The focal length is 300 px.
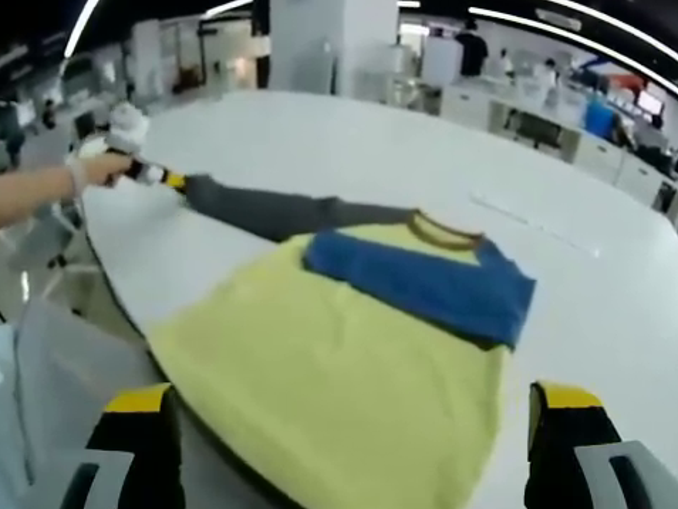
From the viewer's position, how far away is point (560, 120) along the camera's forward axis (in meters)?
1.673

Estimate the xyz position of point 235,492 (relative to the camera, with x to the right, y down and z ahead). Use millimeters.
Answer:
(-91, 200, 185)

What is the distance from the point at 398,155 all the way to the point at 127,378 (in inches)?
28.26

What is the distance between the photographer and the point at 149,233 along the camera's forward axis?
18.15 inches

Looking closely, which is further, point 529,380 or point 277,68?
point 277,68

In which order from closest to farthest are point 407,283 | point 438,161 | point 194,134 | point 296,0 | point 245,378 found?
point 245,378 < point 407,283 < point 438,161 < point 194,134 < point 296,0

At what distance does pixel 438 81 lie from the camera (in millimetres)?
2140

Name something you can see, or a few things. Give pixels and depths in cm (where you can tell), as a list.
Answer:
- white pillar (329, 2): 211.1 cm
- white table (613, 300)
- dark grey sleeve (272, 212): 50.6 cm
- yellow shirt (329, 386): 27.1 cm
- chair (41, 240)

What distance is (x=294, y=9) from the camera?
2319 millimetres

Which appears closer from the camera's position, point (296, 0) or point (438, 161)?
point (438, 161)

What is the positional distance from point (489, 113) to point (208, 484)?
8.691ft

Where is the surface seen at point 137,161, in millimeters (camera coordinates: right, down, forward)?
(-340, -156, 407)

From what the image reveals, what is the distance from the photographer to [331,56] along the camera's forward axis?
95.36 inches

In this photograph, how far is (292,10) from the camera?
234.4cm

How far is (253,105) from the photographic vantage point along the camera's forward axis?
1.206 meters

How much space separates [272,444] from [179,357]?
140 millimetres

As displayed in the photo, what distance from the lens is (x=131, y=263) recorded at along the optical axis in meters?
0.401

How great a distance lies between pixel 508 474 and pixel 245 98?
1.682 m
